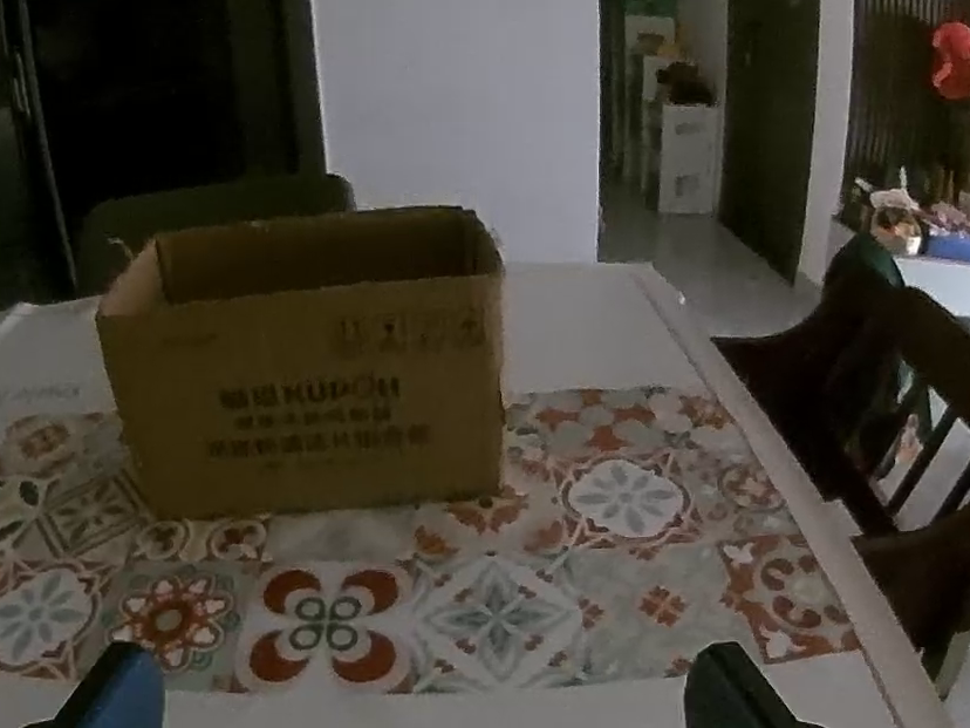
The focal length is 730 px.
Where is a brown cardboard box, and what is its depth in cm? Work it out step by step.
Pixel: (299, 361)
Endpoints: (110, 379), (500, 347)
Span in the image = √((500 − 110)² + (379 − 347)²) = 391 px
Real span ≈ 22.1 cm
Depth = focal length × real span / span in the image = 730 × 22.1 / 391 = 41.3 cm
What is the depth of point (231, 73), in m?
1.480
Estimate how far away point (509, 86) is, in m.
1.364
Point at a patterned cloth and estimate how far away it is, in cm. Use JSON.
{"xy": [637, 536], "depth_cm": 41.5}
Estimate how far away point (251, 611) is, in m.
0.380
